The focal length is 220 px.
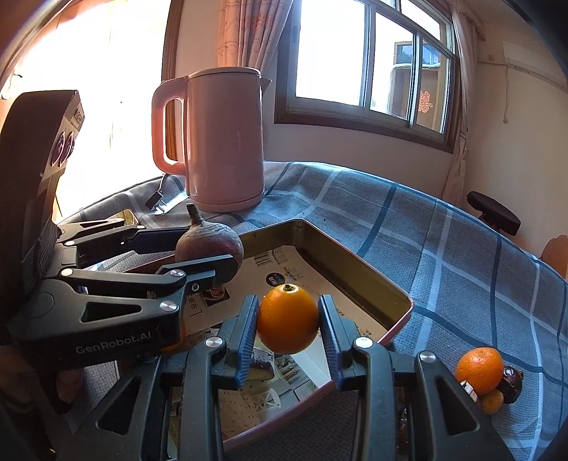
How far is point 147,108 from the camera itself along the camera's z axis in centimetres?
71.1

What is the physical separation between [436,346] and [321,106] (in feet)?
4.07

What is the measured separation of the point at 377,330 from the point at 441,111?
2307mm

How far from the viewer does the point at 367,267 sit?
0.17 meters

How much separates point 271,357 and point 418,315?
150mm

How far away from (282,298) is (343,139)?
127.4cm

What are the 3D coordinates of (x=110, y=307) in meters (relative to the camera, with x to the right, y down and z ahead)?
(-0.067, 0.024, 0.061)

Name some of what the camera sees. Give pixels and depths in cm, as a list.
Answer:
- cloth (441, 337): 15.5 cm

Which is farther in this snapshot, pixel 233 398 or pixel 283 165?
pixel 283 165

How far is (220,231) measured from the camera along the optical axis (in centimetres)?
14.6

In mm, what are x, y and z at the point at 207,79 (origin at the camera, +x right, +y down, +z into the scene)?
(-110, -230, 225)

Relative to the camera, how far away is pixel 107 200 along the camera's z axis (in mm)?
296

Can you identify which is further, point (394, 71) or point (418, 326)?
point (394, 71)

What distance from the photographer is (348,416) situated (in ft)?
0.36

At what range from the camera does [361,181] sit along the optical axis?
0.34 meters

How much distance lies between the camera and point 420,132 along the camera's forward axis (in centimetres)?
138.7

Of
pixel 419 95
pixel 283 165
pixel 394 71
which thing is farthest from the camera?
pixel 419 95

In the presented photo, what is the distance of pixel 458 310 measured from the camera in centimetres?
18.0
